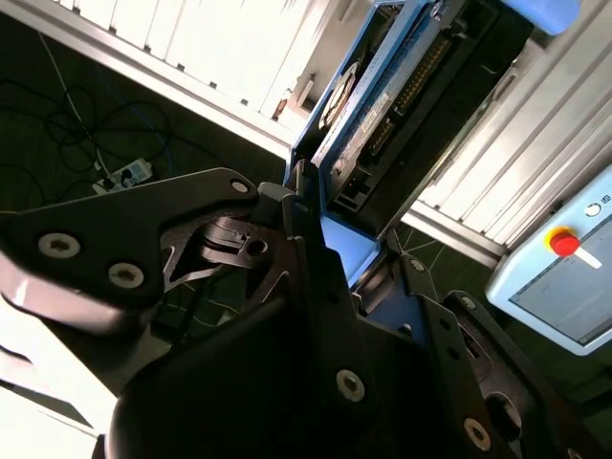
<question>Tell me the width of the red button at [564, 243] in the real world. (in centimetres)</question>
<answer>3.0 centimetres</answer>
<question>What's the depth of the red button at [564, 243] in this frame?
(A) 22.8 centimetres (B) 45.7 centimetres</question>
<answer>B</answer>
